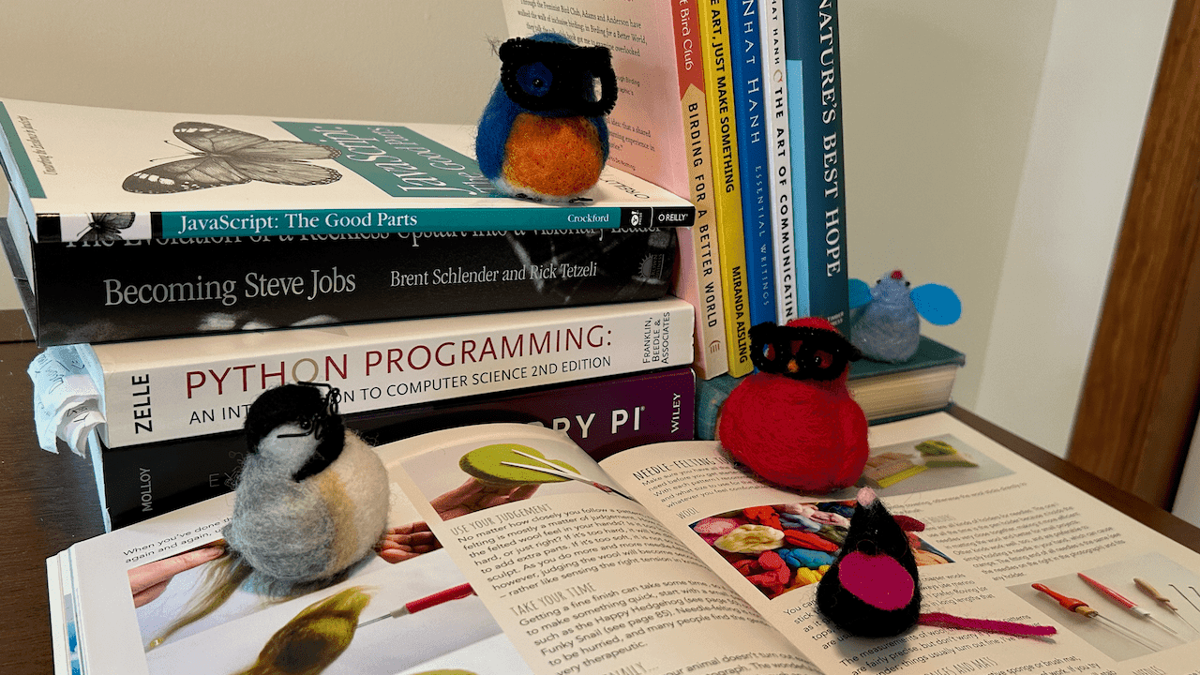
Whats the length of the white book spine at (378, 366)
Round it. Write numbers in words. nine inches
how long is the thing, the black book spine at (330, 281)
Round it. Write numbers in words. nine inches
In this picture, how far from the camera is the white book spine at (378, 366)? Round it. Write numbers in words. seventeen inches
